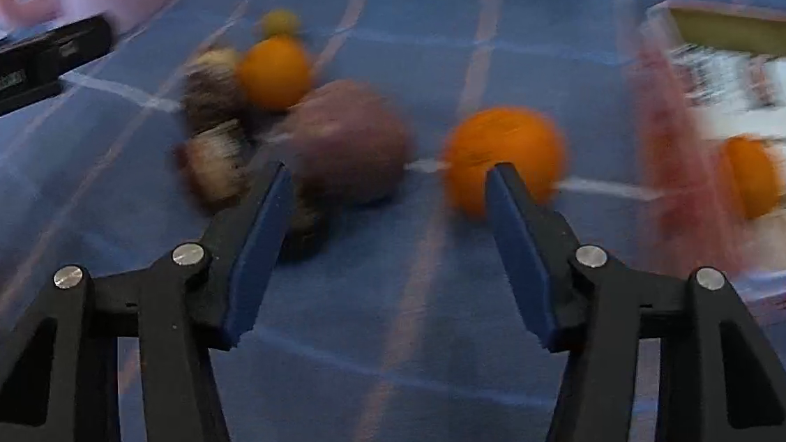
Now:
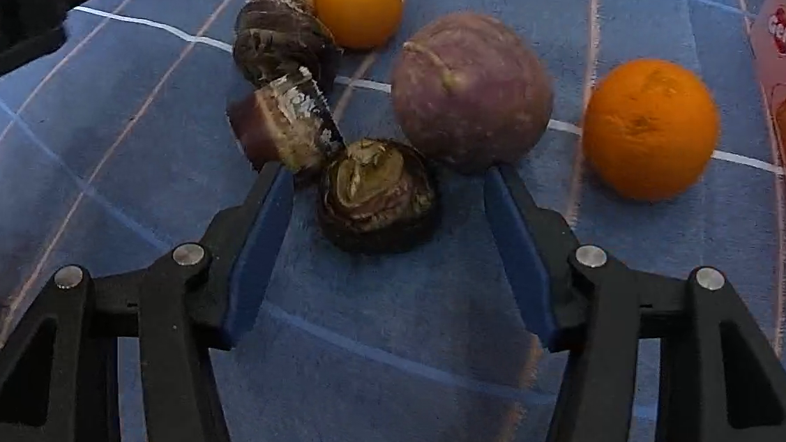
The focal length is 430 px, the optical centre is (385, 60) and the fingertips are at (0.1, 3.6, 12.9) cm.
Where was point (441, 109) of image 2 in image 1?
[320, 153]
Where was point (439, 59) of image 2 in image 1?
[314, 114]
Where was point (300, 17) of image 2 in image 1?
[230, 84]
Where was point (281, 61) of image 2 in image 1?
[213, 118]
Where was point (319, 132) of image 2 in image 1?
[231, 170]
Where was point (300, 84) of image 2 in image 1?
[220, 134]
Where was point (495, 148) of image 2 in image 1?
[361, 183]
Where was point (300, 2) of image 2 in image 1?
[230, 72]
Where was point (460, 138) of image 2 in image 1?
[335, 176]
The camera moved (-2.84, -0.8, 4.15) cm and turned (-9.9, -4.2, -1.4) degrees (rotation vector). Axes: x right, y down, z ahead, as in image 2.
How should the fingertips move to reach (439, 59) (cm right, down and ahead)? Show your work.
Match in image 1: (314, 114)
Lens distortion: small
With the camera's turn undone = (314, 114) rotated by (9.9, 4.2, 1.4) degrees = (346, 38)
Disparity in x = 346 - 439 = -93 px
Pixels from centre = 346 - 385 = -39 px
Depth = (focal length * move right - pixels from centre * move ahead) / disparity = (430 * (-2.84) - (-39) * 4.15) / (-93) = (-1221.2 - (-161.85)) / (-93) = -1059.35 / (-93) = 11.4 cm
Right of the camera = (x - centre x) * depth / focal length = (439 - 385) * 11.4 / 430 = 1.4 cm
Down from the camera = (y - centre y) * depth / focal length = (59 - 60) * 11.4 / 430 = 0.0 cm
Offset = (right, down, depth) - fingertips = (1.4, 0.0, 11.4) - (0.1, 3.6, 12.9) = (1.3, -3.6, -1.5) cm
Between the fingers? no
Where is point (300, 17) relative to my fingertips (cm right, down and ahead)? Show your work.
Match in image 1: (230, 84)
Lens distortion: too large to triangulate
Depth: about 15.4 cm
Right of the camera = (x - centre x) * depth / focal length = (300 - 385) * 15.4 / 430 = -3.0 cm
Down from the camera = (y - centre y) * depth / focal length = (17 - 60) * 15.4 / 430 = -1.5 cm
Offset = (right, down, depth) - fingertips = (-3.0, -1.5, 15.4) - (0.1, 3.6, 12.9) = (-3.1, -5.1, 2.5) cm
Between the fingers? no
